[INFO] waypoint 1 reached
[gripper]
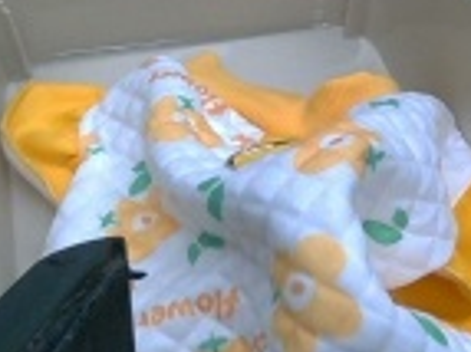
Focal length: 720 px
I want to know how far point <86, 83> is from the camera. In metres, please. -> 0.308 meters
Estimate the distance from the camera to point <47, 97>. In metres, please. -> 0.302 meters
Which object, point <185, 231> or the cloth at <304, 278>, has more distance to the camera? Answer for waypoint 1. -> point <185, 231>
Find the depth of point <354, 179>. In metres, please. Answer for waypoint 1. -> 0.181 meters
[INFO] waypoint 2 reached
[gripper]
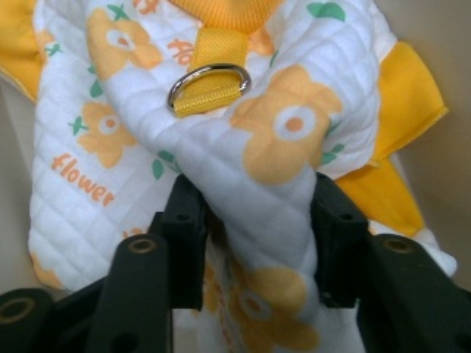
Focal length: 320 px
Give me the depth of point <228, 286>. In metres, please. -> 0.078 meters
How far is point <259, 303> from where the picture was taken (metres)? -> 0.071 meters
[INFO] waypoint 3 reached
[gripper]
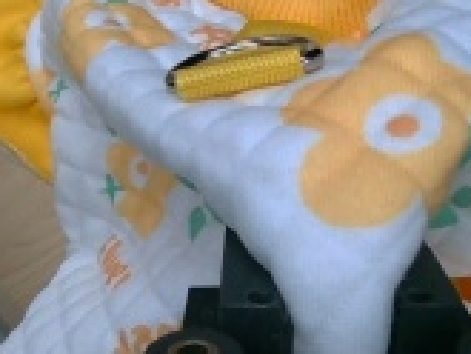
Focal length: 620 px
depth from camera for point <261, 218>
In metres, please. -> 0.082 meters
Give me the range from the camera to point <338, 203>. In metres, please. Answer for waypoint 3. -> 0.080 meters
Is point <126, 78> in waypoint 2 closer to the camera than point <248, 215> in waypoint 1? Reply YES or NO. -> YES
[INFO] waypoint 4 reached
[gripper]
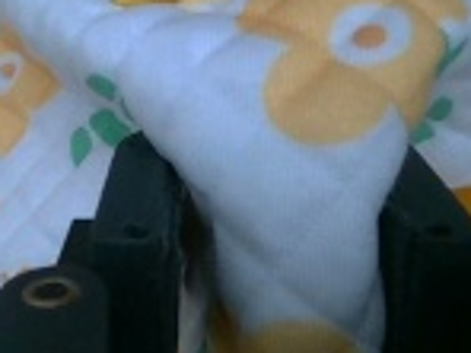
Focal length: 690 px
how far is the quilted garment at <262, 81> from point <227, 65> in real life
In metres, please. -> 0.005 meters
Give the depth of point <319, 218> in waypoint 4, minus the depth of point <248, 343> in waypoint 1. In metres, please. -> -0.113 meters
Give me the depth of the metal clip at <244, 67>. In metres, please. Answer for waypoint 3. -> 0.098 meters
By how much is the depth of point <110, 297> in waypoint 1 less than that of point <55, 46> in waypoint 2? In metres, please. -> 0.043 meters
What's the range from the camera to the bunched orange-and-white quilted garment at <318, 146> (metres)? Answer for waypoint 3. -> 0.084 meters
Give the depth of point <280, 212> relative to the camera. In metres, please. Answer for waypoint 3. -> 0.081 meters
